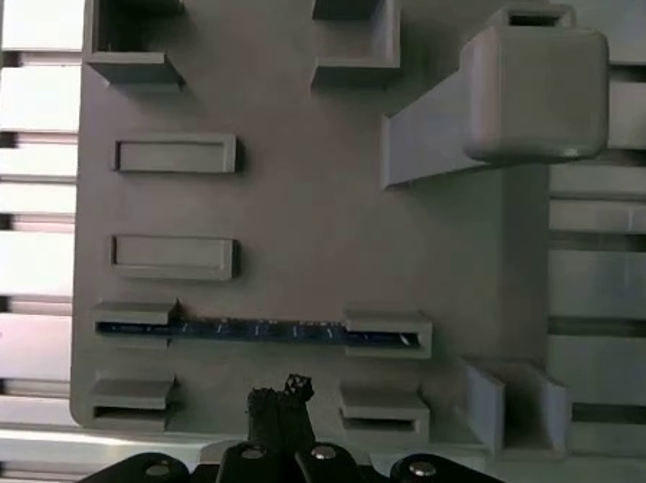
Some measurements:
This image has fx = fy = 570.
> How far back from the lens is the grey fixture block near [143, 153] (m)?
0.26
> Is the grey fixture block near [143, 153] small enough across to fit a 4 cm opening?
yes
